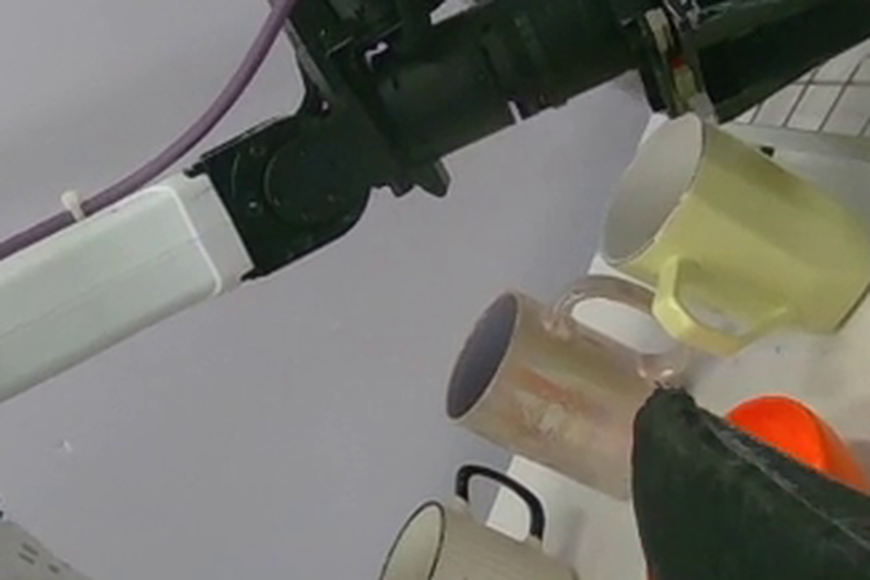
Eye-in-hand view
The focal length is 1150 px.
Query: If y grows downward from the top of the photo, does the tan mug at pixel <552, 384> have a smaller y than the yellow-green mug at pixel <748, 251>?
Result: no
Query: In a 1x2 grid whose cells are indexed by increasing x, which cell contains the yellow-green mug at pixel <748, 251>, column 0 or column 1?
Result: column 1
Query: Would the yellow-green mug at pixel <748, 251> survive a crop that discards the right half of the image?
Result: no
